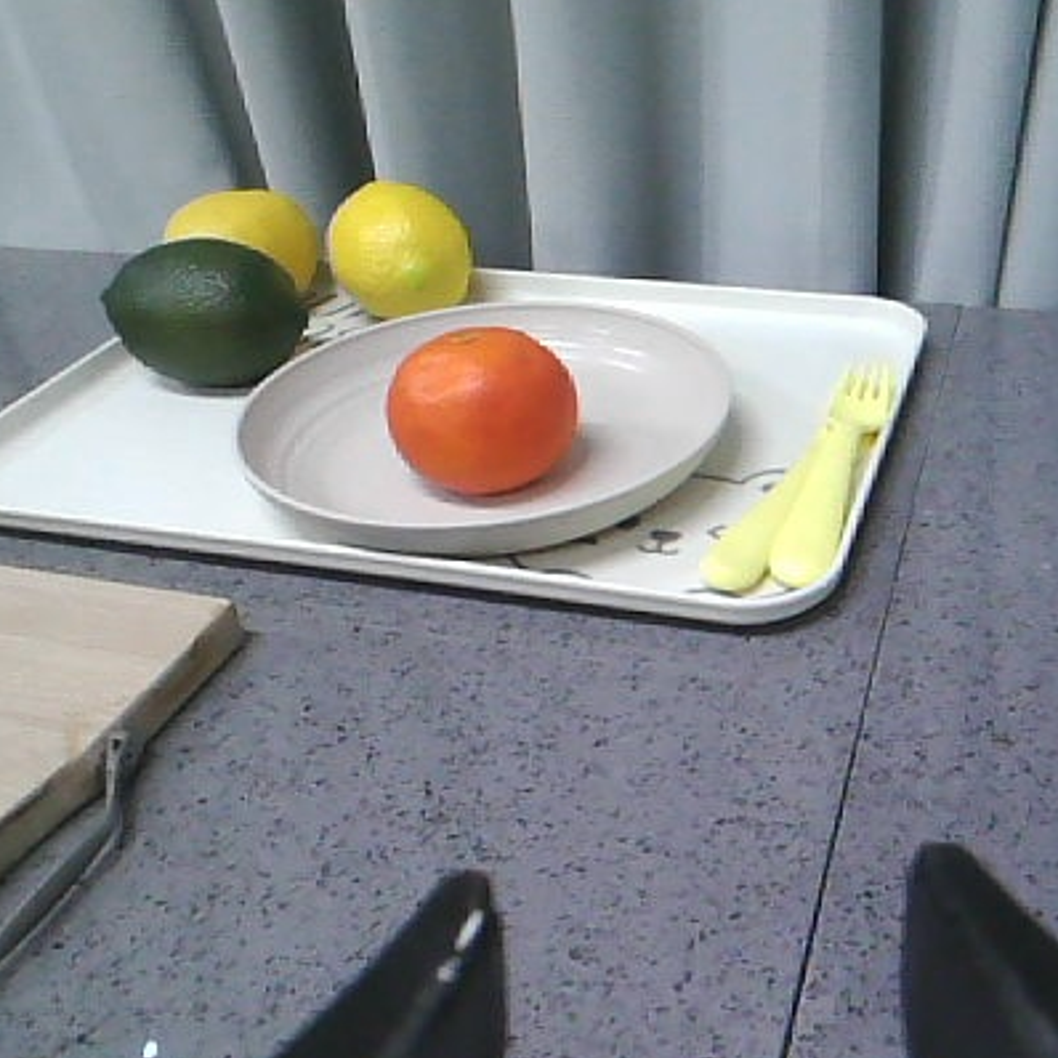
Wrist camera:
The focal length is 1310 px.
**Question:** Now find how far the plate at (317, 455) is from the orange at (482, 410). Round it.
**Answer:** approx. 11 centimeters

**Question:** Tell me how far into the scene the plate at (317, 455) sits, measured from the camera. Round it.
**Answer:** approx. 55 centimeters

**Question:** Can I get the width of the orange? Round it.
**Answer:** approx. 7 centimeters

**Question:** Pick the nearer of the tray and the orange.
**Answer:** the orange

